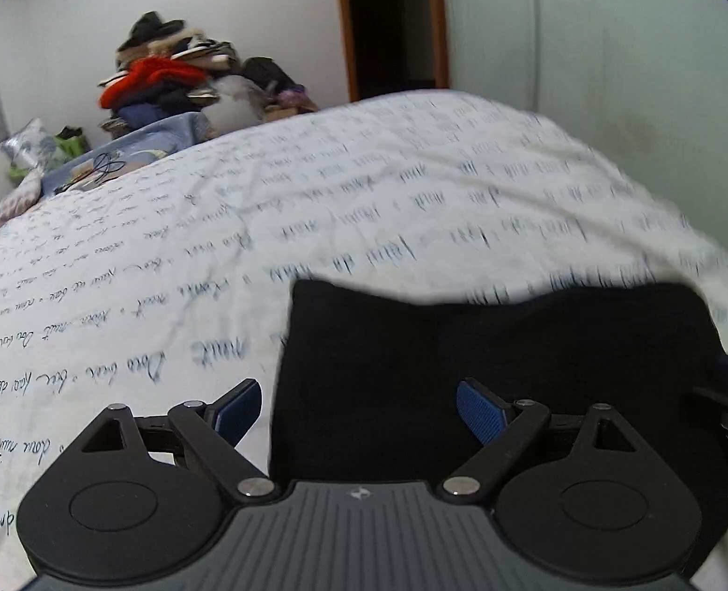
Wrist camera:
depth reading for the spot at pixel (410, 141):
45.1 cm
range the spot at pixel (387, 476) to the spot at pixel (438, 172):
32.2 cm
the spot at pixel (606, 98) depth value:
55.3 cm
